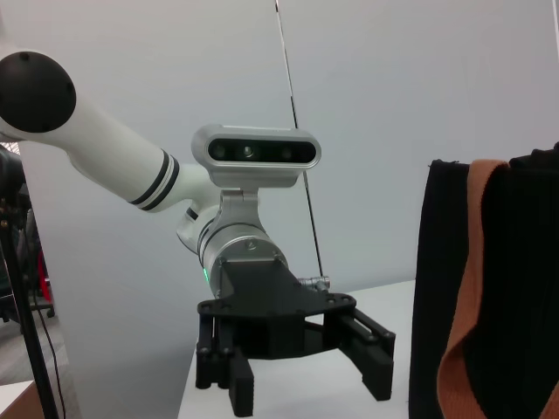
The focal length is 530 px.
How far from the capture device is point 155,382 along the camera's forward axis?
80.5 cm

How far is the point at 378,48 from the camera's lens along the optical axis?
2.468ft

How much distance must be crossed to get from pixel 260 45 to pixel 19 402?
997mm

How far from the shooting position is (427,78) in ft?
2.515

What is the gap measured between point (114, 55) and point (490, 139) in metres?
0.548

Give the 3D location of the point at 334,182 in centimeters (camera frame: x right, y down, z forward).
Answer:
(7.1, -4.1, 77.8)

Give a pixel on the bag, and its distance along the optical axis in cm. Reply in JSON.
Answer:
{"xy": [515, 289], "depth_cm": 28.0}

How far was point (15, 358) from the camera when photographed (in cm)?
287.1

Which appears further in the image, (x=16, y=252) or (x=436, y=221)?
(x=16, y=252)

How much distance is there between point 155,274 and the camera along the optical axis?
2.567 ft

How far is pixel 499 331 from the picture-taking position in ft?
0.951

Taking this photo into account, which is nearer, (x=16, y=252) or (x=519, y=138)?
(x=519, y=138)

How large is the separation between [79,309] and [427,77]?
23.95 inches

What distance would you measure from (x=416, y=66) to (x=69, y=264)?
575 millimetres

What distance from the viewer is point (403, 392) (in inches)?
18.80

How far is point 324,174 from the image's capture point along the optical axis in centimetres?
77.4

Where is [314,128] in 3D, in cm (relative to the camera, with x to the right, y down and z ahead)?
(4.2, -11.8, 76.1)

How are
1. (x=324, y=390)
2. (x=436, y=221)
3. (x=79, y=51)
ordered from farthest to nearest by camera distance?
(x=79, y=51) → (x=324, y=390) → (x=436, y=221)
